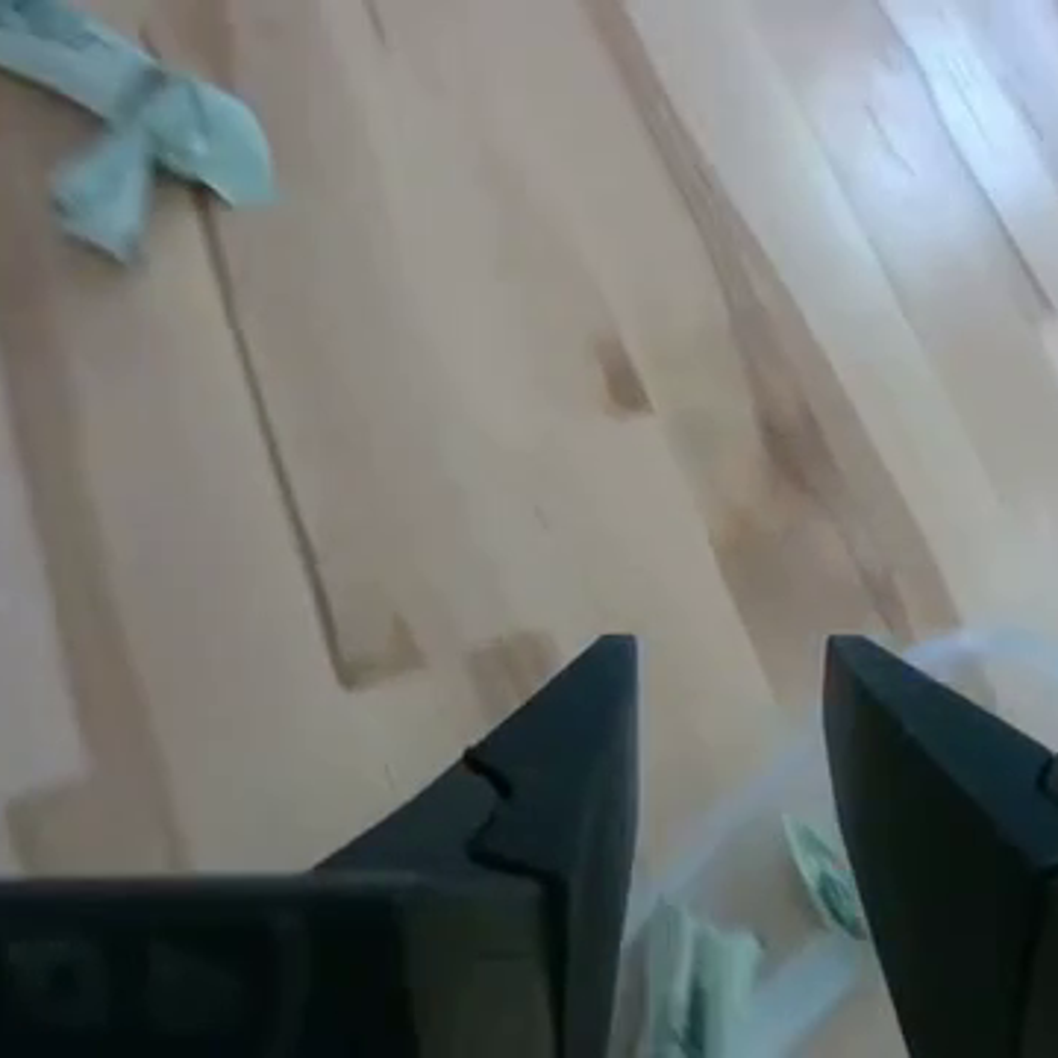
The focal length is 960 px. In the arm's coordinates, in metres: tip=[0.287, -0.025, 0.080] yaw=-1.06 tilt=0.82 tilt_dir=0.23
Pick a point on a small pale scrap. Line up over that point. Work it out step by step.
Small pale scrap: pixel (186, 130)
Spot straight below the gripper: (580, 805)
Error right in the image ≈ -0.095 m
Error up in the image ≈ 0.135 m
Image right, in the arm's axes = (cos(yaw), sin(yaw)) = (cos(-1.06), sin(-1.06)) = (0.489, -0.872)
Image up, in the arm's axes = (-sin(yaw), cos(yaw)) = (0.872, 0.489)
Move = error right · image right + error up · image up = -0.095 · (0.489, -0.872) + 0.135 · (0.872, 0.489) = (0.071, 0.149) m
New position = tip + move = (0.287, -0.025) + (0.071, 0.149) = (0.358, 0.124) m
Distance to move = √(0.071² + 0.149²) = 0.165 m
Lined up before moving (within 0.02 m)? 0.165 ≥ 0.02, so no
